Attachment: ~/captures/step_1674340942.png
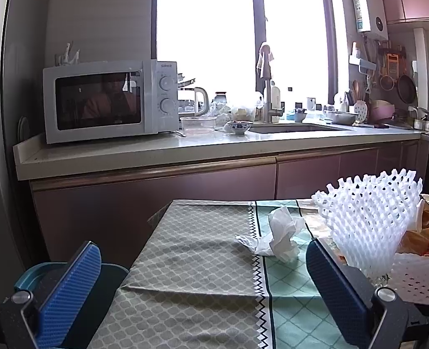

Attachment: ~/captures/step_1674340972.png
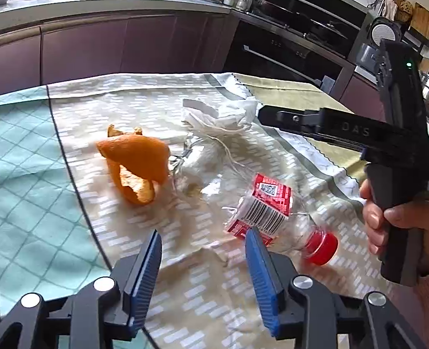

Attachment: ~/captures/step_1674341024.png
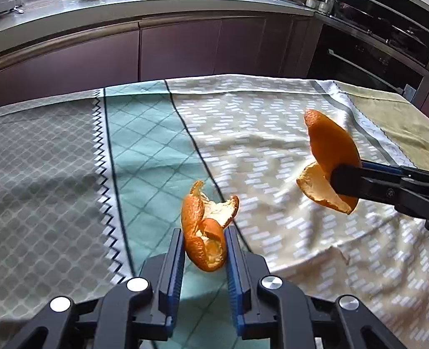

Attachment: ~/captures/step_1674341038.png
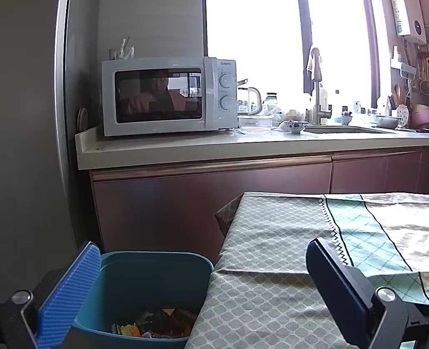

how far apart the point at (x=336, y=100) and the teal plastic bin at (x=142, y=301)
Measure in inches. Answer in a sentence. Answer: The distance from the point at (x=336, y=100) to the teal plastic bin at (x=142, y=301) is 56.8 inches.
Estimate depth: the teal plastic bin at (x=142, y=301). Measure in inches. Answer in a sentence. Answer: The camera is separated from the teal plastic bin at (x=142, y=301) by 15.9 inches.
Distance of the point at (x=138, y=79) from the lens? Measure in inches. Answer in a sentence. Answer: From the lens, the point at (x=138, y=79) is about 29.0 inches away.
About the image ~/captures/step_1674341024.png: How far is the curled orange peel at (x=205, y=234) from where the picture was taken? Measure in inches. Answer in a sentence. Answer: The curled orange peel at (x=205, y=234) sits 4.7 inches from the camera.
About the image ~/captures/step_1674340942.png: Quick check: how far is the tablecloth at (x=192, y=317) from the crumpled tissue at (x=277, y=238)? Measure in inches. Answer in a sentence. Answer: The tablecloth at (x=192, y=317) and the crumpled tissue at (x=277, y=238) are 5.7 inches apart.
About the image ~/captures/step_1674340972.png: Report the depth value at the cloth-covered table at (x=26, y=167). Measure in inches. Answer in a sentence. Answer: The picture puts the cloth-covered table at (x=26, y=167) at a depth of 7.2 inches.
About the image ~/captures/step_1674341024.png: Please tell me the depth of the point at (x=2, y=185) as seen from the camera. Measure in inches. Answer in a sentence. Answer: The distance between the lens and the point at (x=2, y=185) is 6.7 inches.
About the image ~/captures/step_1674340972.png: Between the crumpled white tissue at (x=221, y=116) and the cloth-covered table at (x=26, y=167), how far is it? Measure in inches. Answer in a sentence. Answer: The actual distance between the cloth-covered table at (x=26, y=167) and the crumpled white tissue at (x=221, y=116) is close to 8.4 inches.
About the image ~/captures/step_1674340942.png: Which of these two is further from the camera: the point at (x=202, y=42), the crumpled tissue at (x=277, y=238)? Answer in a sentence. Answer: Between the point at (x=202, y=42) and the crumpled tissue at (x=277, y=238), the greater distance from the camera belongs to the point at (x=202, y=42).
